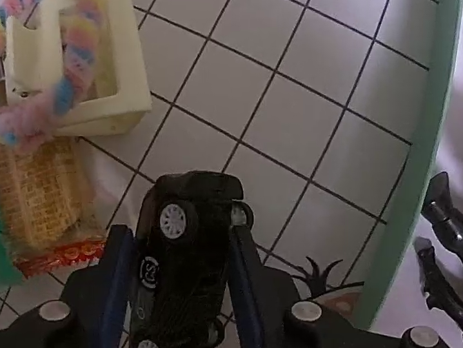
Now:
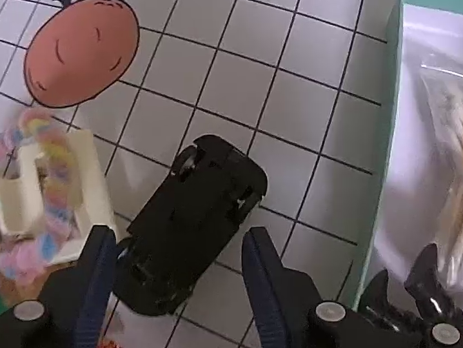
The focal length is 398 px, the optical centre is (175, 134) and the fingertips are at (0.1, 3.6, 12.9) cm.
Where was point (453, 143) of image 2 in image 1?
out of view
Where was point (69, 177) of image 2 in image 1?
[99, 20]
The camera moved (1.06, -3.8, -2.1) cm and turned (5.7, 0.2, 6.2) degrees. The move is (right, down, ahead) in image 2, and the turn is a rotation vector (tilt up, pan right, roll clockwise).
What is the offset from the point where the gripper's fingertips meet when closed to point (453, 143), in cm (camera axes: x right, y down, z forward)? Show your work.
In image 1: out of view, so can't triangulate
Depth by eye ≈ 12.1 cm
Right of the camera ≈ 10.3 cm
Down from the camera ≈ 0.3 cm
From the fingertips = (right, down, depth) - fingertips = (10.3, 0.3, 12.1) - (0.1, 3.6, 12.9) = (10.2, -3.3, -0.8) cm
Between the fingers? no
